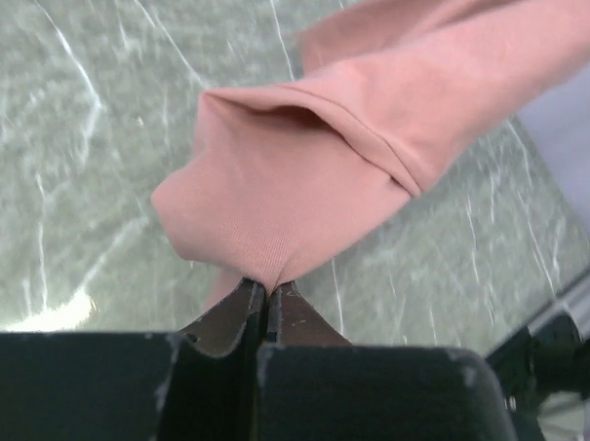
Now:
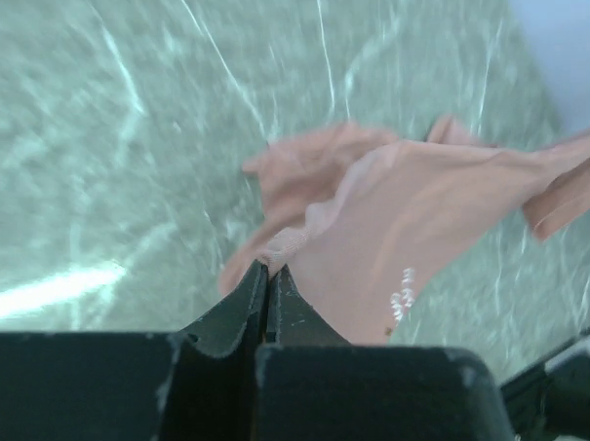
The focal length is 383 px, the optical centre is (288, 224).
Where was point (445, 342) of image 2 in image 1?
[431, 316]
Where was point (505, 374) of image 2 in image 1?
[493, 340]
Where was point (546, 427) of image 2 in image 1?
[538, 387]
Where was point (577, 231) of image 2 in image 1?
[540, 200]
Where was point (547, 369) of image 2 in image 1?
[531, 331]
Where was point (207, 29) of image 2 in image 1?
[163, 28]
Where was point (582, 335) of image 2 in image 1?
[558, 296]
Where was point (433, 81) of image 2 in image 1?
hidden
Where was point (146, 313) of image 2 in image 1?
[125, 311]
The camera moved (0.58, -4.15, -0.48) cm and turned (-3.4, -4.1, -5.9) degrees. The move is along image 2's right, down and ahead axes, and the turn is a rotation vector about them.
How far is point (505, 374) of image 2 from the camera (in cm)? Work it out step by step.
In image 1: (493, 340)
Lens distortion: small
With the camera's turn undone = (493, 340) rotated by (3.4, 4.1, 5.9) degrees = (513, 342)
Shift in y = 342 − 374 = -32 px
Pixels from centre = 342 − 224 = 118 px
Depth = (focal length × move down − pixels from centre × move ahead) ÷ shift = (383 × (-4.15) − 118 × (-0.48)) ÷ (-32) = (-1589.45 − (-56.64)) ÷ (-32) = -1532.81 ÷ (-32) = 47.9 cm
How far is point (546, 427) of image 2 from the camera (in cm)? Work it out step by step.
In image 1: (538, 387)
Lens distortion: small
With the camera's turn undone = (538, 387) rotated by (3.4, 4.1, 5.9) degrees = (554, 395)
Shift in y = 395 − 427 = -32 px
Pixels from centre = 395 − 224 = 171 px
Depth = (focal length × move down − pixels from centre × move ahead) ÷ shift = (383 × (-4.15) − 171 × (-0.48)) ÷ (-32) = (-1589.45 − (-82.08)) ÷ (-32) = -1507.37 ÷ (-32) = 47.1 cm
